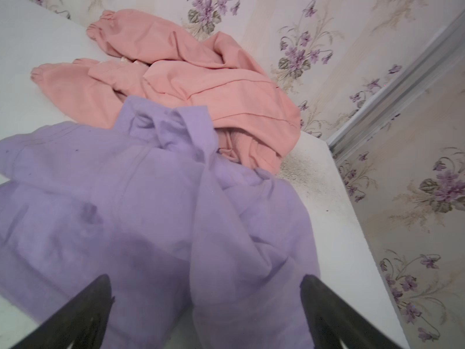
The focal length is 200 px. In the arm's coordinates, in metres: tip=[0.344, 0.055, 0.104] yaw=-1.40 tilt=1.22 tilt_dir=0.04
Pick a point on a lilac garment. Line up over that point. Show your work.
Lilac garment: pixel (128, 201)
Spot straight below the gripper: (165, 315)
Error right in the picture ≈ -0.046 m
Error up in the picture ≈ 0.060 m
Picture right, in the arm's axes = (cos(yaw), sin(yaw)) = (cos(-1.40), sin(-1.40)) = (0.170, -0.985)
Picture up, in the arm's axes = (-sin(yaw), cos(yaw)) = (0.985, 0.170)
Move = error right × picture right + error up × picture up = -0.046 × (0.170, -0.985) + 0.060 × (0.985, 0.170) = (0.051, 0.056) m
Goal = tip + move = (0.344, 0.055) + (0.051, 0.056) = (0.395, 0.111) m
Distance to move = √(0.051² + 0.056²) = 0.076 m
Lined up to begin with (within 0.02 m)? 0.076 ≥ 0.02, so no
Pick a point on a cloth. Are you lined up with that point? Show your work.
Cloth: pixel (207, 73)
Spot straight below the gripper: (165, 315)
Error right in the picture ≈ 0.022 m
Error up in the picture ≈ 0.307 m
Picture right, in the arm's axes = (cos(yaw), sin(yaw)) = (cos(-1.40), sin(-1.40)) = (0.170, -0.985)
Picture up, in the arm's axes = (-sin(yaw), cos(yaw)) = (0.985, 0.170)
Move = error right × picture right + error up × picture up = 0.022 × (0.170, -0.985) + 0.307 × (0.985, 0.170) = (0.306, 0.031) m
Goal = tip + move = (0.344, 0.055) + (0.306, 0.031) = (0.650, 0.086) m
Distance to move = √(0.306² + 0.031²) = 0.308 m
Lined up (within 0.02 m)? 0.308 ≥ 0.02, so no
